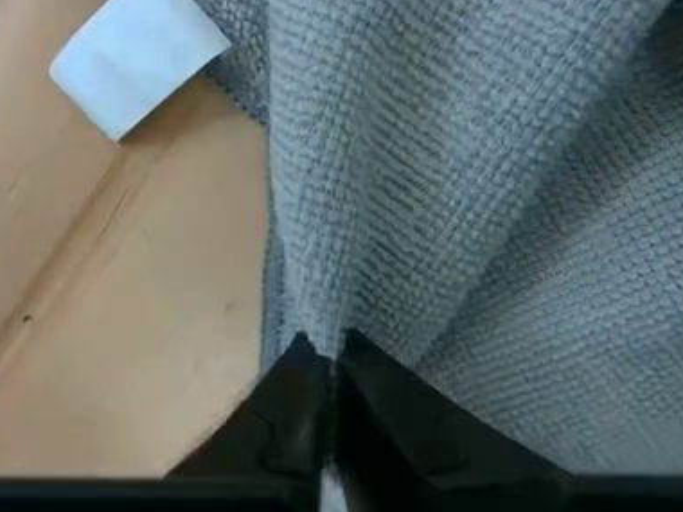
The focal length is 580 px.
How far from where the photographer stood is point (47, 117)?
119mm

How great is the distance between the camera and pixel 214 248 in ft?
0.416

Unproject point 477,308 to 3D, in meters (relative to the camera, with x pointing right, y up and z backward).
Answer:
(0.027, -0.011, -0.122)

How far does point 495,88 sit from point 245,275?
2.50 inches

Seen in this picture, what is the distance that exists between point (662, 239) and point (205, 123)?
0.092 meters

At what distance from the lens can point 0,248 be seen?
12.9 cm

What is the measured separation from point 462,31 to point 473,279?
45 mm

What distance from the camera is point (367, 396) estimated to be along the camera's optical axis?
78mm

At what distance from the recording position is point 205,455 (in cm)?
6.1

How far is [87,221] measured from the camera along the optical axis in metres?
0.126

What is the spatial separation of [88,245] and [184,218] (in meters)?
0.024

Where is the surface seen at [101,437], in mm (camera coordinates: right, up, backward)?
(-62, -47, -144)

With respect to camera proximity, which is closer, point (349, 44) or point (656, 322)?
point (349, 44)

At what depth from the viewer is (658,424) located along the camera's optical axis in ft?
0.418

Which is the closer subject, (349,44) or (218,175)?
(349,44)

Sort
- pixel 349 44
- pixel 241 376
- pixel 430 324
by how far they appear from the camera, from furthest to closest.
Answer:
pixel 241 376 → pixel 430 324 → pixel 349 44

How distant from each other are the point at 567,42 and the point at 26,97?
10.6 cm

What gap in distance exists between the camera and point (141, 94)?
11.2 centimetres

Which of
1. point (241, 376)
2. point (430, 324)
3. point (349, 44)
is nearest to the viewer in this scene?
point (349, 44)

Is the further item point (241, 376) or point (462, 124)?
point (241, 376)

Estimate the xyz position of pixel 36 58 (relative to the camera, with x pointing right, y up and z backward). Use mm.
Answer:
(-64, 42, -115)

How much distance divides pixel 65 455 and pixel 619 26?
0.155 m

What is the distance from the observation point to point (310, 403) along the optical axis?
0.245 ft
